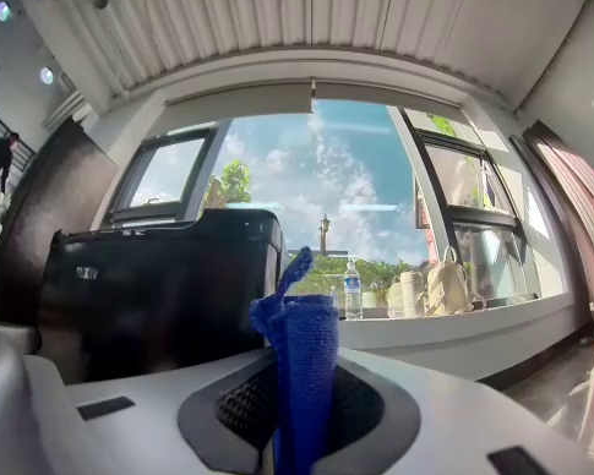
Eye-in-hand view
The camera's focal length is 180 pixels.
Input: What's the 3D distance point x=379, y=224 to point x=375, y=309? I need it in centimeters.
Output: 55.0 cm
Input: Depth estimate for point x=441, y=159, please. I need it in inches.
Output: 54.6 in
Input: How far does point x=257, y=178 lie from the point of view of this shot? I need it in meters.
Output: 1.306 m
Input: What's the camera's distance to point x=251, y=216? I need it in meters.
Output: 0.151 m
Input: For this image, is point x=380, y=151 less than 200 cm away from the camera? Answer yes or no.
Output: yes
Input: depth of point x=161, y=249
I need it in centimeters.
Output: 13.8 cm
